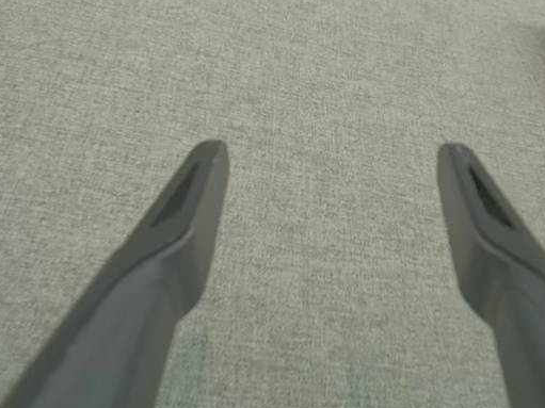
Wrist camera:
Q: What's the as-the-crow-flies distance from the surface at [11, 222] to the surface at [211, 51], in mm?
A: Approx. 100 millimetres.
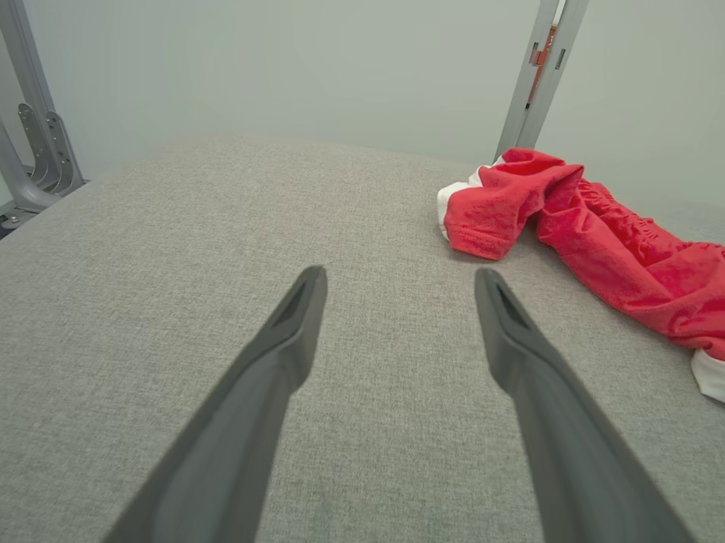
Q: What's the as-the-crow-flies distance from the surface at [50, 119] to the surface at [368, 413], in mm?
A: Approx. 1045 millimetres.
